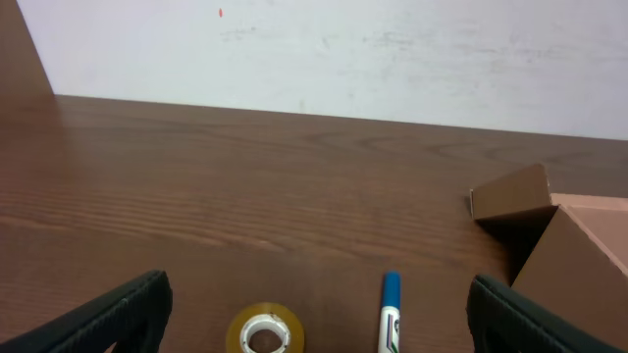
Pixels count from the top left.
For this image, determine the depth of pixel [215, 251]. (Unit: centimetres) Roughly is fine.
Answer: 31 centimetres
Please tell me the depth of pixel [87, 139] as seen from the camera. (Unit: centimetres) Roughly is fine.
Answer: 49 centimetres
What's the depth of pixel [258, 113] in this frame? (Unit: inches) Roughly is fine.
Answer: 24 inches
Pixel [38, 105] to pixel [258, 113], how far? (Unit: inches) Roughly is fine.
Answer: 16 inches
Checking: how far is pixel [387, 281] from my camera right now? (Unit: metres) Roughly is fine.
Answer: 0.28 metres
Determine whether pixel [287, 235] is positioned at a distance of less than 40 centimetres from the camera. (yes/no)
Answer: yes
